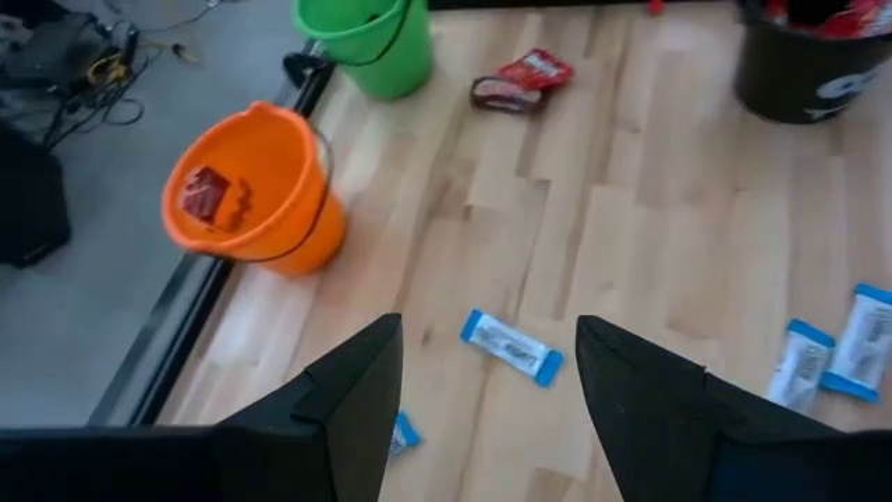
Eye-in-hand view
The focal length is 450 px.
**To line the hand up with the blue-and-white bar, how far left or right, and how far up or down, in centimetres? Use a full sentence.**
To aim the arm at the blue-and-white bar, jog it 4.6 cm right and 16.6 cm down.

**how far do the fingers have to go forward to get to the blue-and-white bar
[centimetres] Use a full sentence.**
The approach depth from the fingertips to the blue-and-white bar is about 26.4 cm.

